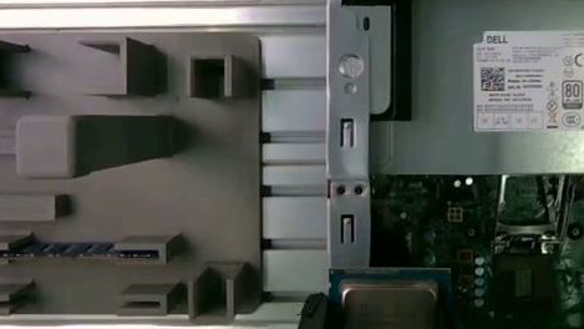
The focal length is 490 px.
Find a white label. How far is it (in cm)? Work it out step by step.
Position in the image: (539, 80)
Opposite edges: (564, 31), (564, 130)
Size in the image = 130 − 31 = 99 px
Physical size ≈ 4.2 cm
Distance from the camera = focal length × physical size / size in the image = 490 × 4.2 / 99 = 20.8 cm
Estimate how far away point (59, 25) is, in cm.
36.7
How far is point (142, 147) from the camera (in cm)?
31.1
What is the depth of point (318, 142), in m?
0.367
